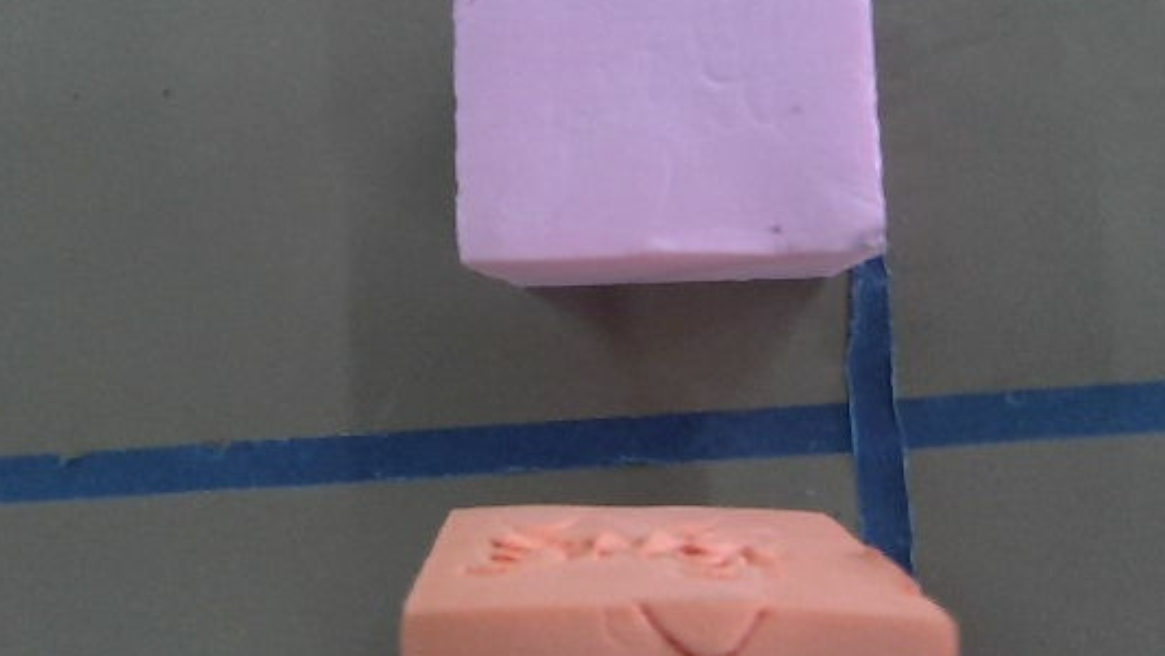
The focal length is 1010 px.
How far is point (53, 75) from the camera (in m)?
0.22
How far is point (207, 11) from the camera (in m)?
0.22
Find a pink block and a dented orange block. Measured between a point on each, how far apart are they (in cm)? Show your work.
Pink block: at (663, 42), depth ≈ 14.9 cm
Dented orange block: at (567, 626), depth ≈ 11.6 cm
Gap across the image ≈ 7.4 cm
Depth gap = 14.9 − 11.6 = 3.3 cm
Distance = √(gap across the image² + depth gap²) = √(7.4² + 3.3²) = 8.1 cm
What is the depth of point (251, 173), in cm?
21.2
